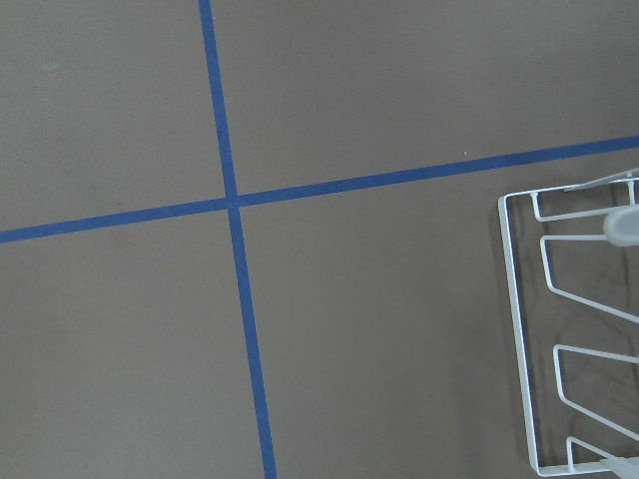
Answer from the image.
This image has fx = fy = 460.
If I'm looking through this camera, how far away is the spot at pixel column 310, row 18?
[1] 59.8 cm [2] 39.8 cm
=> [2]
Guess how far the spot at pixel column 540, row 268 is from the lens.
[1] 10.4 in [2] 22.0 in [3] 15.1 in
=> [3]
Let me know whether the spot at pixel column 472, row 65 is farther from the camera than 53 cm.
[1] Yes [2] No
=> [2]
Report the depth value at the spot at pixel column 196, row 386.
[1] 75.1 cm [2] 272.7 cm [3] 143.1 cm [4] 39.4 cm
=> [4]
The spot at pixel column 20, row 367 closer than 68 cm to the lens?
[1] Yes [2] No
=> [1]
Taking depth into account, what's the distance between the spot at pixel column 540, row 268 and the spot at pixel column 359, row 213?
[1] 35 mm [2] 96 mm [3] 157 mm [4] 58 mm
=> [3]
